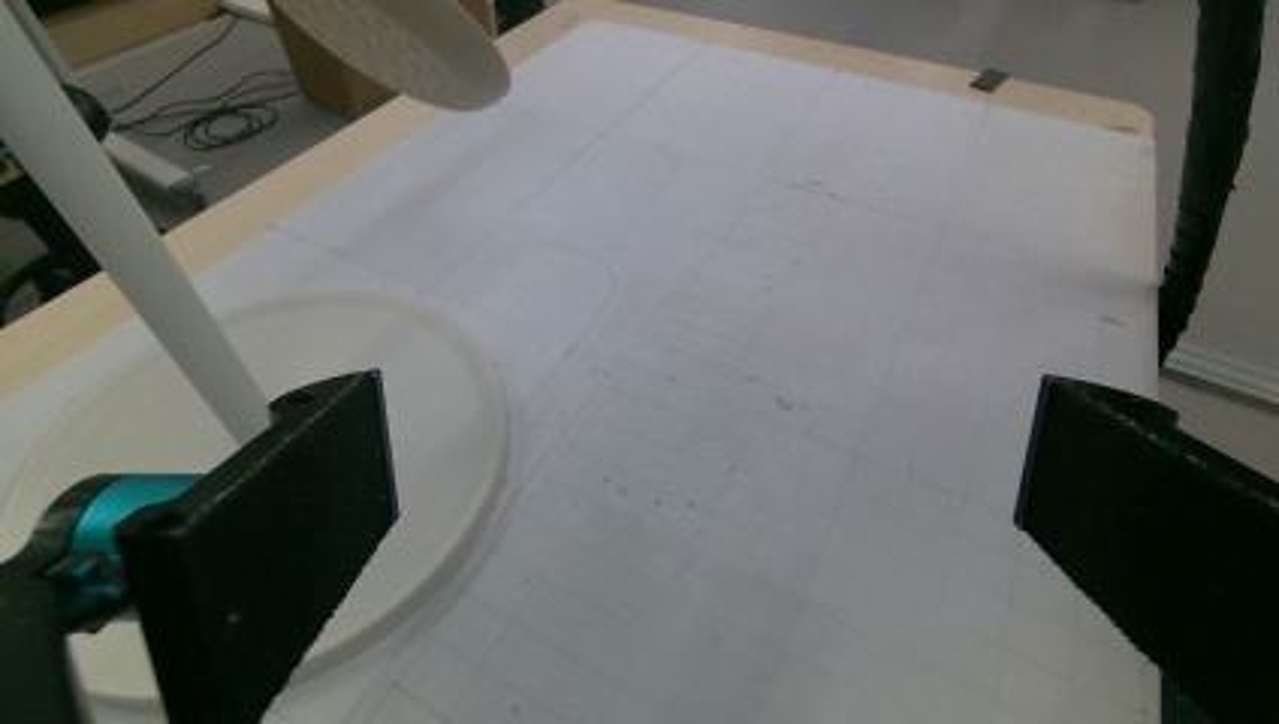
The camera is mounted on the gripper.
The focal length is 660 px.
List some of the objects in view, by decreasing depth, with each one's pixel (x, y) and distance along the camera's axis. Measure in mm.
1. black cable: [239, 113]; 1773 mm
2. cardboard box: [321, 73]; 1710 mm
3. white round stand: [444, 399]; 308 mm

